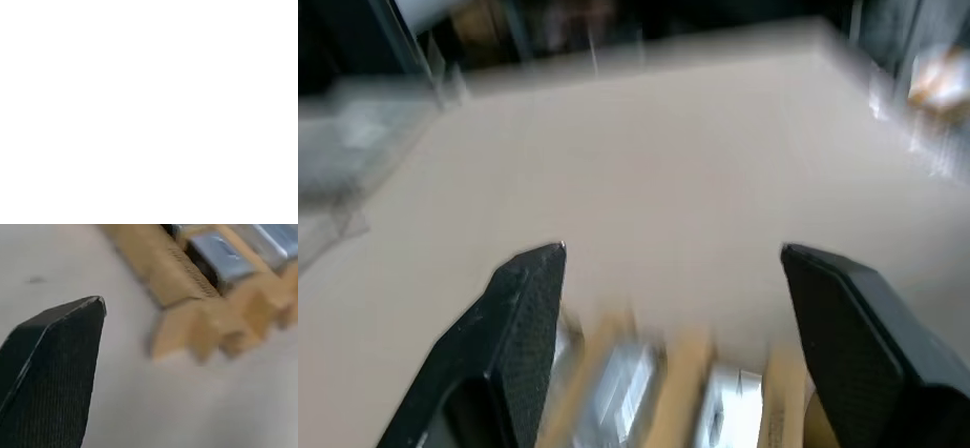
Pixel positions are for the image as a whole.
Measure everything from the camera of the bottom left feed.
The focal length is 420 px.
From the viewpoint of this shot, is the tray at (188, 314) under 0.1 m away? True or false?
False
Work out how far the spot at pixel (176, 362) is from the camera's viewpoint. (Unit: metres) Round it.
0.25 m
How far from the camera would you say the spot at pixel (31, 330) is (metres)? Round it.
0.08 m
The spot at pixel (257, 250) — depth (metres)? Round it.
0.27 m
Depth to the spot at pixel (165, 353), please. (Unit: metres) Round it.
0.25 m
